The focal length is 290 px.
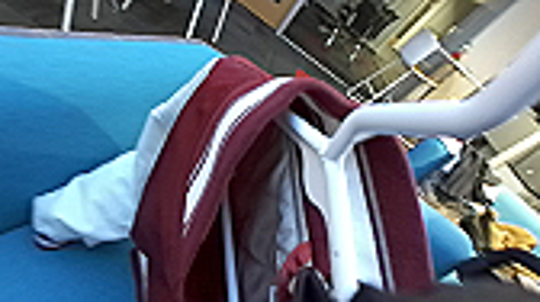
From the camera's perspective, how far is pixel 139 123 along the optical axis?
1.668ft

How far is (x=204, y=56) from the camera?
0.638 m
